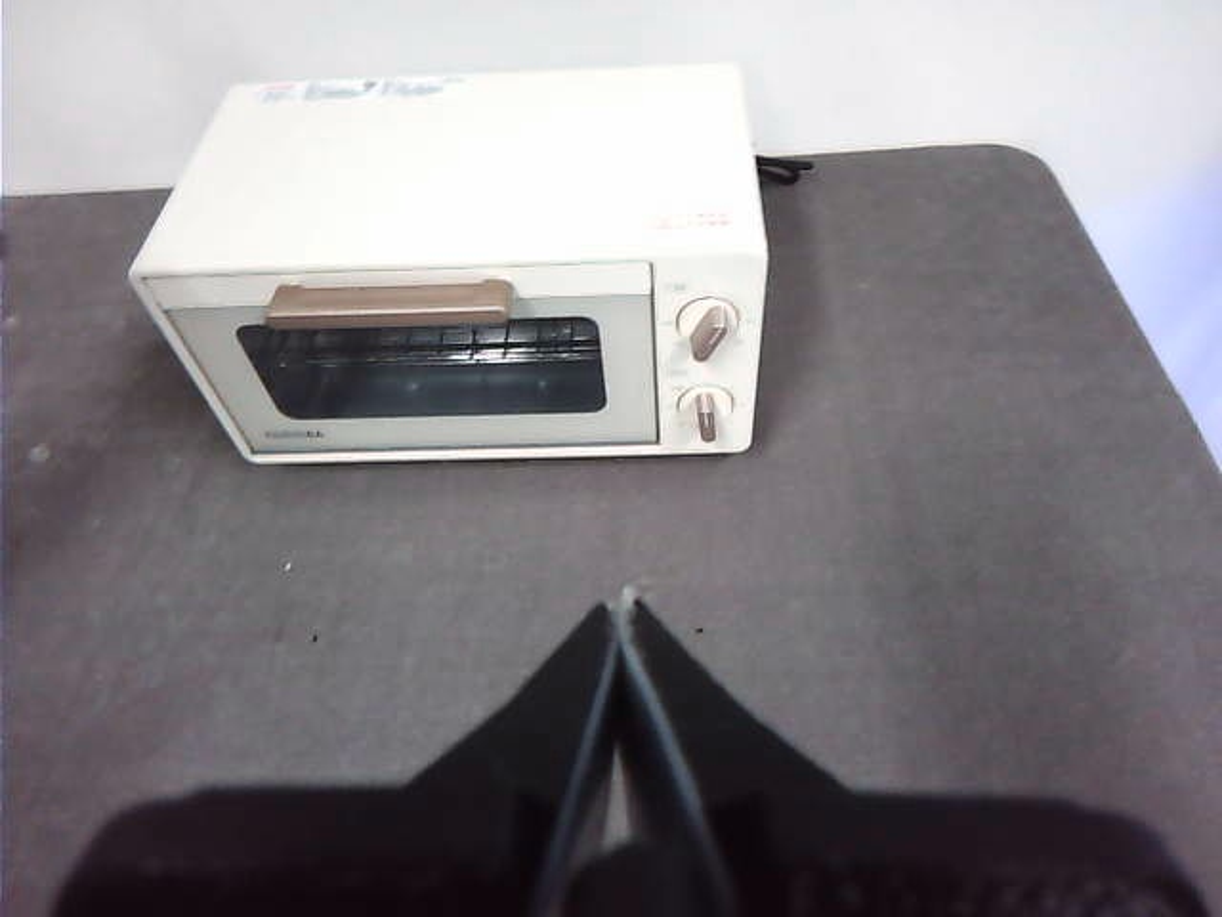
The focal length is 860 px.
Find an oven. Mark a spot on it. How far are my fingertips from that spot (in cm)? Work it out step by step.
Where the fingertips would meet: at (625, 621), depth ≈ 13.4 cm
Oven: at (480, 153), depth ≈ 53.8 cm
Forward = object depth - fingertip depth = 53.8 - 13.4 = 40.4 cm
Right of the fingertips ≈ -9.1 cm
Down from the fingertips ≈ -21.4 cm
Distance = √(forward² + right² + down²) = √(40.4² + (-9.1)² + (-21.4)²) = 46.6 cm
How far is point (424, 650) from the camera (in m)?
0.550
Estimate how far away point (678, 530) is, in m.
0.603
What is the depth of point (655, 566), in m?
0.586
